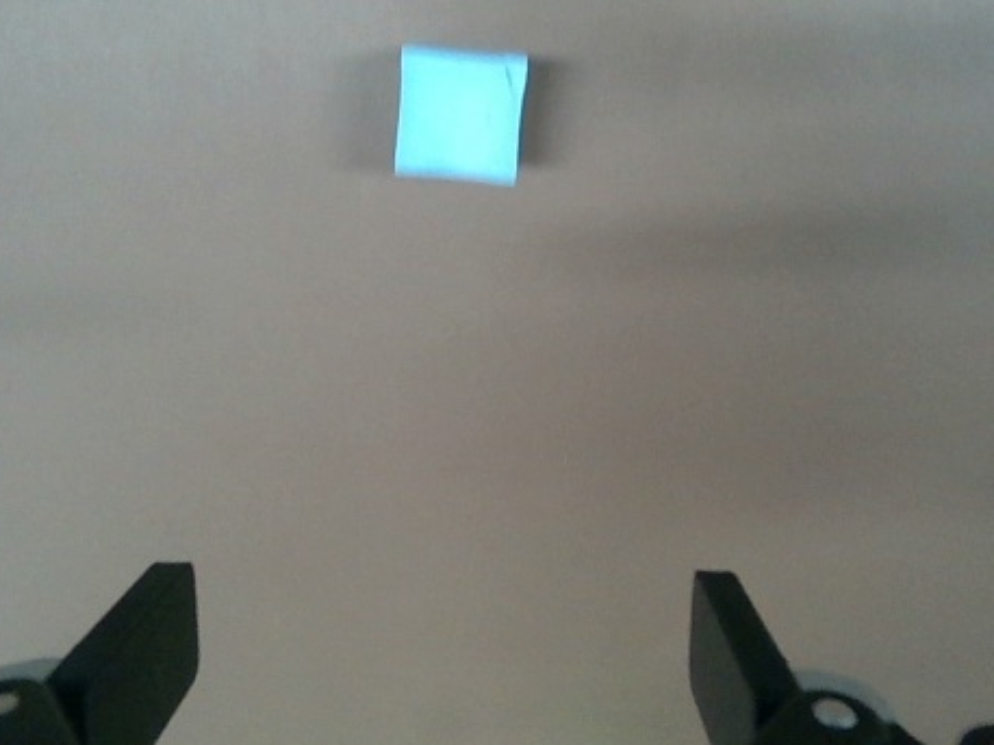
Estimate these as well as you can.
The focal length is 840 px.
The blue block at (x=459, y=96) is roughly 5.8 cm across.
